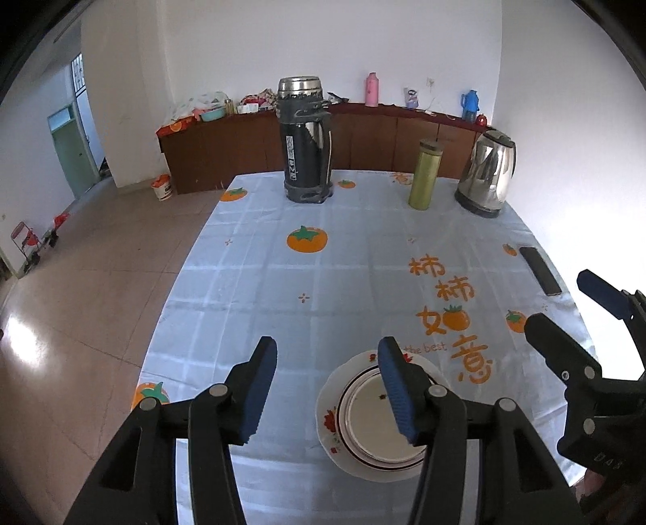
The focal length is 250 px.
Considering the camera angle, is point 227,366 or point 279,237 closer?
point 227,366

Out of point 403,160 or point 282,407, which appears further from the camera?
point 403,160

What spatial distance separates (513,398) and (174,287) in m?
0.677

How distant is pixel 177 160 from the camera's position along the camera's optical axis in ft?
6.976

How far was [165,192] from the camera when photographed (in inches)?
94.82

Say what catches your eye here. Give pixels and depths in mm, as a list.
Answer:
- tablecloth (323, 283): 456 mm

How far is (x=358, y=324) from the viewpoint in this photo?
15.62 inches

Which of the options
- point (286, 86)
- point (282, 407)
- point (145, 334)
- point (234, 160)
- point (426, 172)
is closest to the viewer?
point (282, 407)

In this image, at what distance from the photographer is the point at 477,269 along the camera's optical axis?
0.471 meters

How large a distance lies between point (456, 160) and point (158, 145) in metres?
3.479

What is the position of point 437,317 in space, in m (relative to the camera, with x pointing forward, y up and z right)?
(0.399, -0.068, 0.194)

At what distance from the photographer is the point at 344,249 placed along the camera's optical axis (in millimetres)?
515

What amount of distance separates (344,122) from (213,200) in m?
1.492

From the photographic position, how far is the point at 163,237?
6.293 feet

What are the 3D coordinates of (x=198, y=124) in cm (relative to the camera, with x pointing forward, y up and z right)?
(186.8, 151.2, -125.9)

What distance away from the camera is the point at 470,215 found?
2.009ft

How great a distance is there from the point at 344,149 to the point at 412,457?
2341 mm

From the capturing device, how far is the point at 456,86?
1716mm
